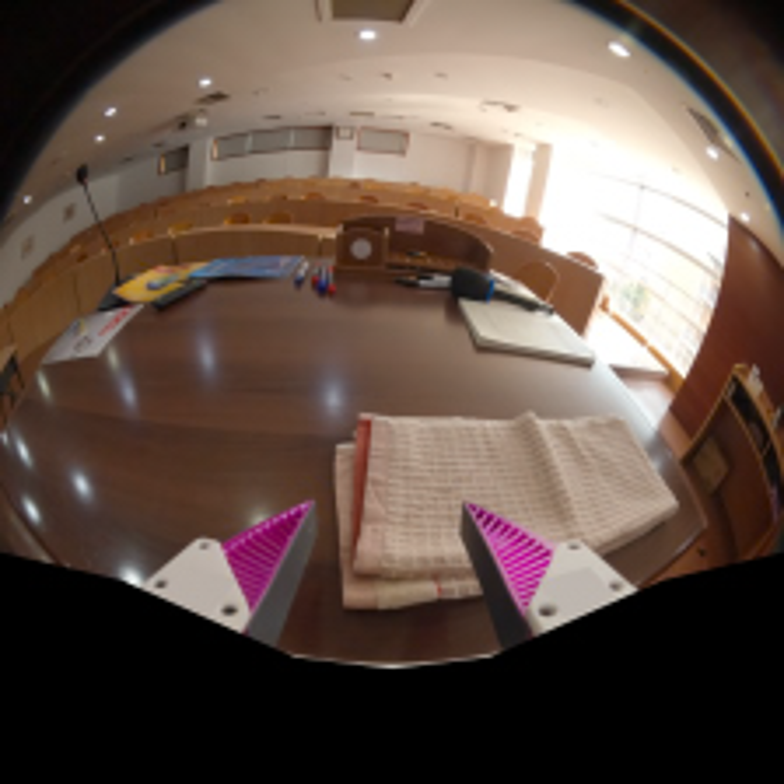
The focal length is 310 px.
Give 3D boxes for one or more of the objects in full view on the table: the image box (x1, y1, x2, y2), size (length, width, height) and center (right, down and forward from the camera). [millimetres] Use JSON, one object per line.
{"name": "beige folded towel", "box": [336, 444, 480, 609], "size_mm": [173, 78, 25], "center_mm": [-22, 104, 209]}

